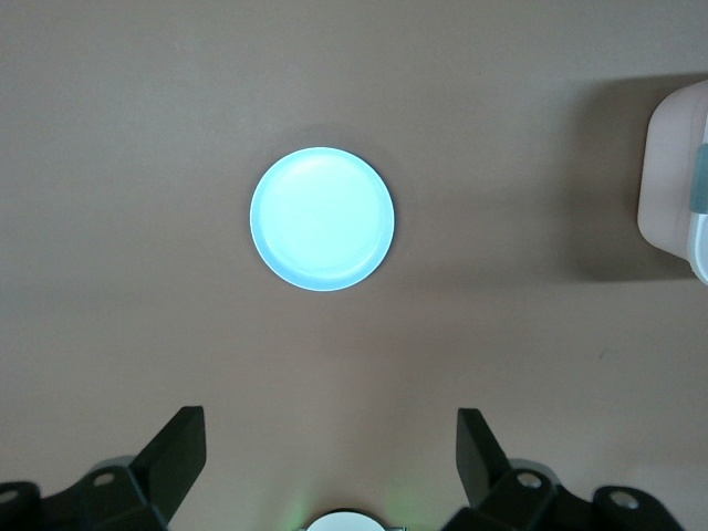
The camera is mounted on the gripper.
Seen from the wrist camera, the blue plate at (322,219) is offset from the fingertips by 4cm to the left.
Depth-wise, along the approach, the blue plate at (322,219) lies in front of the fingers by 41cm.
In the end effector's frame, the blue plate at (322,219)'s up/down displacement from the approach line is 9cm up.
